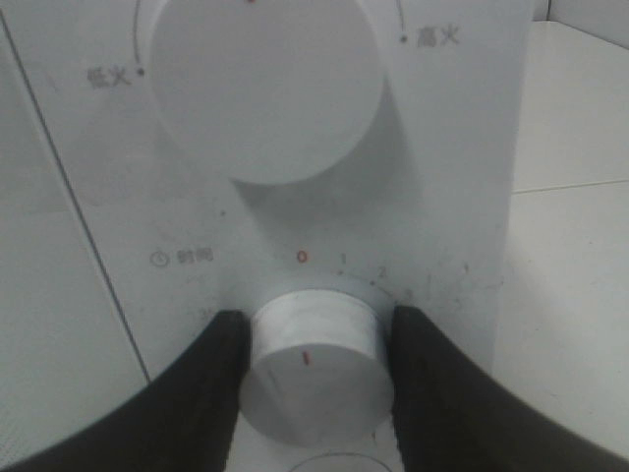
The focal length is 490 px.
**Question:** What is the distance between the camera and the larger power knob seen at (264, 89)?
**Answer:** 0.077 m

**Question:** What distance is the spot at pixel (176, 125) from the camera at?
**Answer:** 0.080 m

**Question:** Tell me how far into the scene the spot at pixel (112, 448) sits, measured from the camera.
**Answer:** 0.064 m

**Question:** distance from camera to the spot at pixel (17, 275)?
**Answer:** 0.116 m

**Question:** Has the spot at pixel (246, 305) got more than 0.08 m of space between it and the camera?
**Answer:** yes

